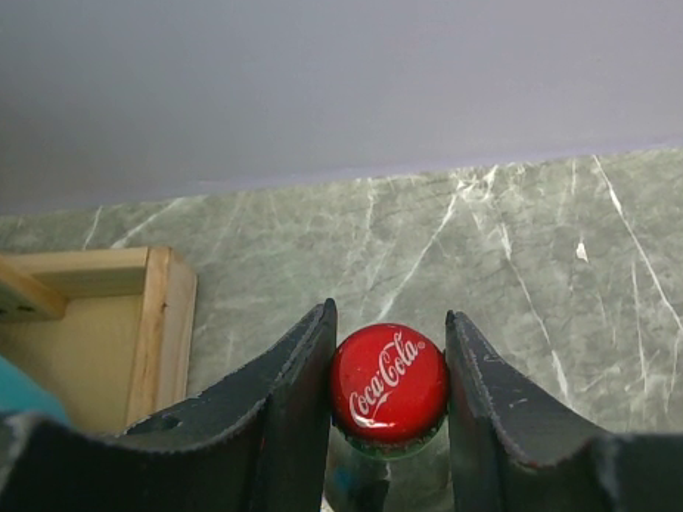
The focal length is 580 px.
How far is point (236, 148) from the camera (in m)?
0.450
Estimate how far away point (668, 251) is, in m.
0.453
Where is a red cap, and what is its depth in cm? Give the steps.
Pixel: (387, 374)
Endpoints: (389, 323), (389, 443)
Size in the image = 443 − 323 = 120 px
Physical size ≈ 2.7 cm
Distance from the camera = focal length × physical size / size in the image = 580 × 2.7 / 120 = 13.1 cm
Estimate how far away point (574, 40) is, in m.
0.387
